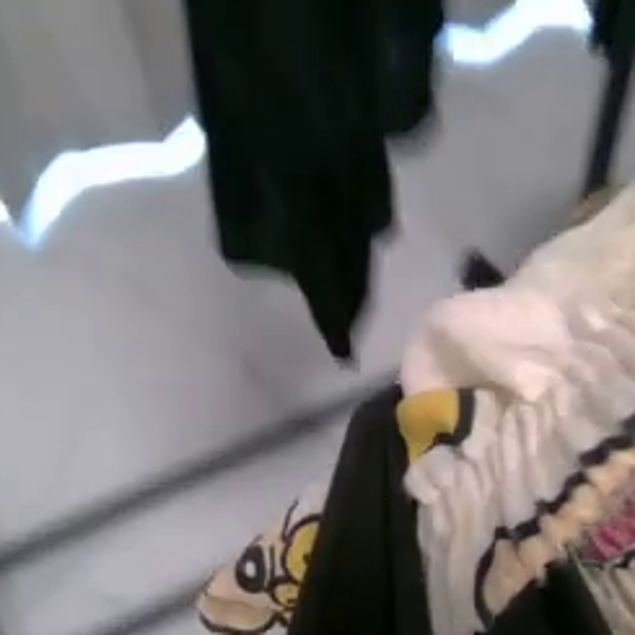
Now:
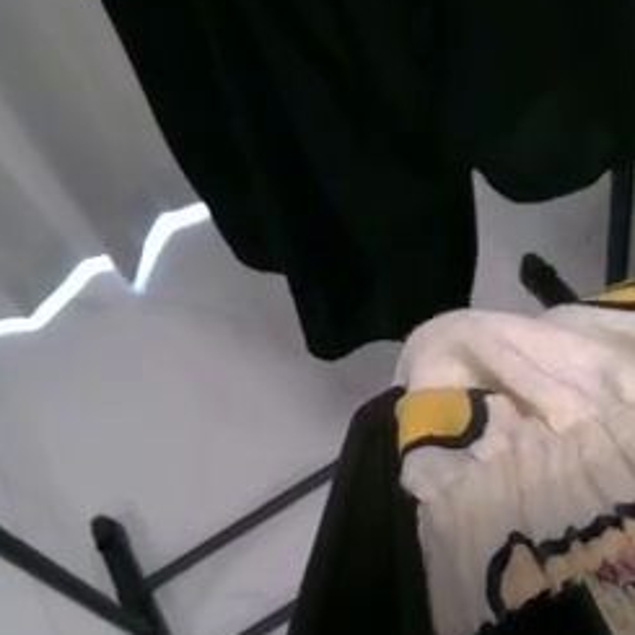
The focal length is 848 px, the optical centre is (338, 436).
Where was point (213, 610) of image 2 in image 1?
[59, 612]
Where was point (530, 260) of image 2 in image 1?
[474, 261]
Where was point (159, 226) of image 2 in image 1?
[60, 165]
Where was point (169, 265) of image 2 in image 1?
[73, 219]
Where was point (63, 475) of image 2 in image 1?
out of view
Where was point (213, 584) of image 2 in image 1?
[64, 581]
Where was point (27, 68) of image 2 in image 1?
out of view
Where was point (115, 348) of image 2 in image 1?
out of view
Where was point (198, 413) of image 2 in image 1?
[76, 384]
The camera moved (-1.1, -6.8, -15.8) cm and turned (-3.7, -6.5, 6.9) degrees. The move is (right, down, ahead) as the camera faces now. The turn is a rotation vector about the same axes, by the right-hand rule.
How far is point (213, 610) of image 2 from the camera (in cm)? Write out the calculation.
Same point in image 1: (59, 612)
Lens distortion: small
With the camera's turn undone = (59, 612) rotated by (3.7, 6.5, -6.9) degrees = (183, 577)
Disparity in y = 577 − 610 = -33 px
Pixels from centre = 577 − 436 = 141 px
Depth = (focal length × move down − pixels from centre × move ahead) ÷ disparity = (848 × (-6.8) − 141 × (-15.8)) ÷ (-33) = (-5766.4 − (-2227.8)) ÷ (-33) = -3538.6 ÷ (-33) = 107.2 cm
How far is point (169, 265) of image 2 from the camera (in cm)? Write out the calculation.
Same point in image 1: (73, 219)
Lens distortion: small
With the camera's turn undone = (73, 219) rotated by (3.7, 6.5, -6.9) degrees = (145, 195)
Disparity in y = 195 − 265 = -70 px
Pixels from centre = 195 − 436 = -241 px
Depth = (focal length × move down − pixels from centre × move ahead) ÷ disparity = (848 × (-6.8) − (-241) × (-15.8)) ÷ (-70) = (-5766.4 − 3807.8) ÷ (-70) = -9574.2 ÷ (-70) = 136.8 cm
